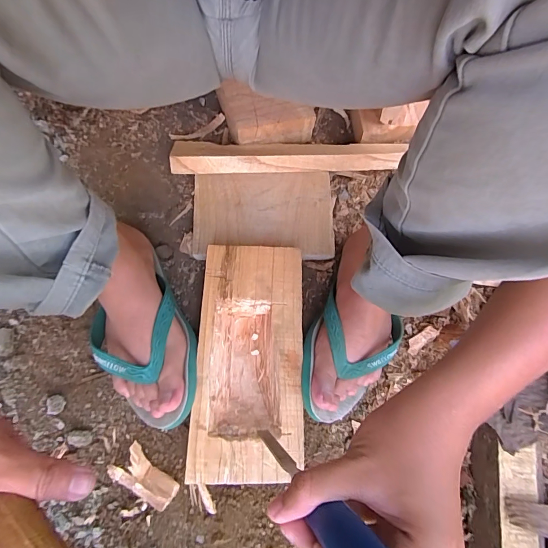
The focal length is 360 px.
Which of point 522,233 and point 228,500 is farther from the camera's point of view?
point 228,500

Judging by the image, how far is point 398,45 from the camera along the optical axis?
0.180 meters

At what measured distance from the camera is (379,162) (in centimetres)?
52.9

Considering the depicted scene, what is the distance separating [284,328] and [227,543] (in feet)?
0.771

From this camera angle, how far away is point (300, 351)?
41.3cm

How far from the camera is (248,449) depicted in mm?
367

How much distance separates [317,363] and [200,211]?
0.844ft

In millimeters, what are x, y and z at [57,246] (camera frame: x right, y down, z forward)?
(-177, -22, 295)

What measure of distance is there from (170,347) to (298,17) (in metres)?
0.313

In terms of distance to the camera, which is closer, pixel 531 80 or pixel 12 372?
pixel 531 80

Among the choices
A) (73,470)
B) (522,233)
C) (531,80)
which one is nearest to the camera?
(531,80)

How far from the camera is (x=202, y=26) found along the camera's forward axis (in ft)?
0.995

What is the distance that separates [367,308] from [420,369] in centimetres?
12.0

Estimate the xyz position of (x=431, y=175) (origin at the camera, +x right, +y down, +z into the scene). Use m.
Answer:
(0.091, -0.056, 0.208)

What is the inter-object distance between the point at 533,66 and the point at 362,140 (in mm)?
460

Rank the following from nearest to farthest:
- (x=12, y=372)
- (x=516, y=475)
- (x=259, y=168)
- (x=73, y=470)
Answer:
1. (x=73, y=470)
2. (x=516, y=475)
3. (x=12, y=372)
4. (x=259, y=168)

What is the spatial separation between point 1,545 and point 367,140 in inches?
23.27

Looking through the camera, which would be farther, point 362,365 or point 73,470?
point 362,365

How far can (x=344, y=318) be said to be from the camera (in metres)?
0.412

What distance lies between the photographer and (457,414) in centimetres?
21.8

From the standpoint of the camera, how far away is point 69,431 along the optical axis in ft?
1.321

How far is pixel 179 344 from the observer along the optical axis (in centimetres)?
38.9

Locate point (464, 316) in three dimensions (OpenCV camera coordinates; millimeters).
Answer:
(235, 52, 444)
